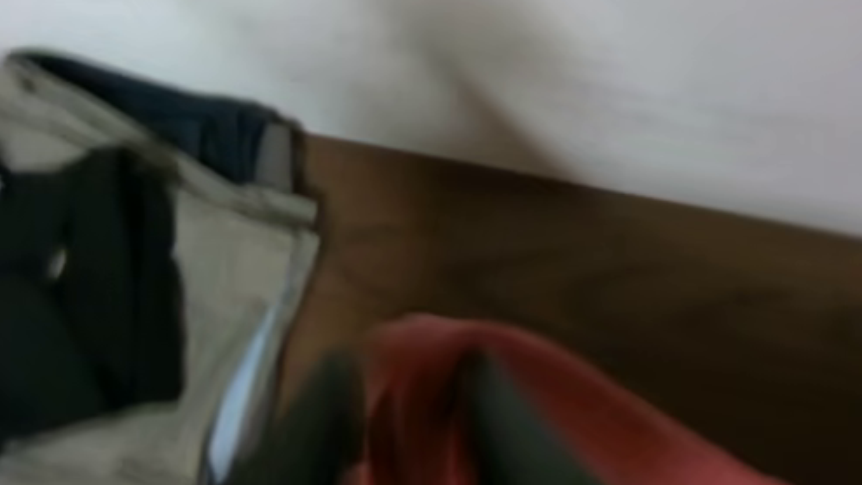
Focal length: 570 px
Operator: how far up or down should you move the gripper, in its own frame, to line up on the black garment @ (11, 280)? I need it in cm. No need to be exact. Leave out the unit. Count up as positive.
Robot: -11
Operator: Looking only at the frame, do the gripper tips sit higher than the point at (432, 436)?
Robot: yes
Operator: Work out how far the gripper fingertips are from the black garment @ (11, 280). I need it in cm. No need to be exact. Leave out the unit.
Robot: 30
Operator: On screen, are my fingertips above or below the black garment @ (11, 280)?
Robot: below
